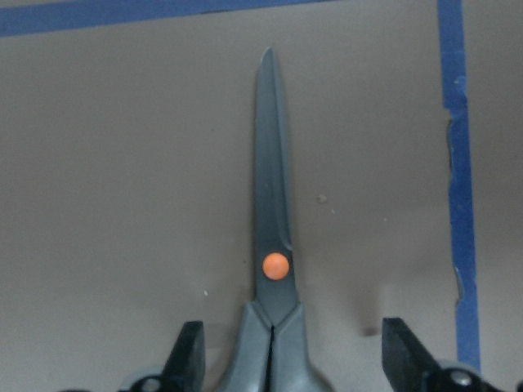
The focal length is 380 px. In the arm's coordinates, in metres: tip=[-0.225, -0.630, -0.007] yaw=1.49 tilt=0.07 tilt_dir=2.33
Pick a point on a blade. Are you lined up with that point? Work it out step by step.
Blade: pixel (276, 296)
Going straight down, the gripper lands at: (291, 334)
Offset right in the picture ≈ -0.007 m
Offset up in the picture ≈ 0.020 m
Picture right, in the arm's axes = (cos(yaw), sin(yaw)) = (cos(1.49), sin(1.49)) = (0.081, 0.997)
Picture up, in the arm's axes = (-sin(yaw), cos(yaw)) = (-0.997, 0.081)
Move = offset right · picture right + offset up · picture up = -0.007 · (0.081, 0.997) + 0.020 · (-0.997, 0.081) = (-0.021, -0.005) m
Goal = tip + move = (-0.225, -0.630) + (-0.021, -0.005) = (-0.246, -0.635) m
Length of the move = √((-0.021)² + (-0.005)²) = 0.022 m
Lined up (within 0.02 m)? 0.022 ≥ 0.02, so no
